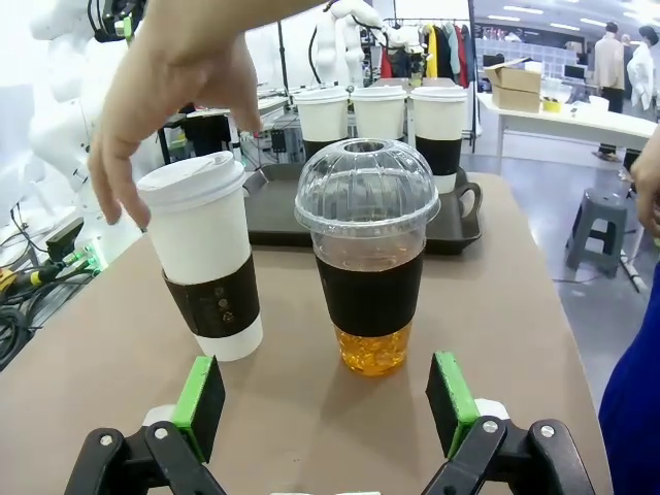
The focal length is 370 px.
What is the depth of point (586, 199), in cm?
167.5
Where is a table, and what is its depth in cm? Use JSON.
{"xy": [104, 352], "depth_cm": 33.4}
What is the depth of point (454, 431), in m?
0.099
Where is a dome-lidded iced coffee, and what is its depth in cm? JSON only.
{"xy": [368, 259], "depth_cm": 21.8}
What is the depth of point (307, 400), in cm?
27.6
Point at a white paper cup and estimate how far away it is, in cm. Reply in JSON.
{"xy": [204, 259], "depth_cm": 25.6}
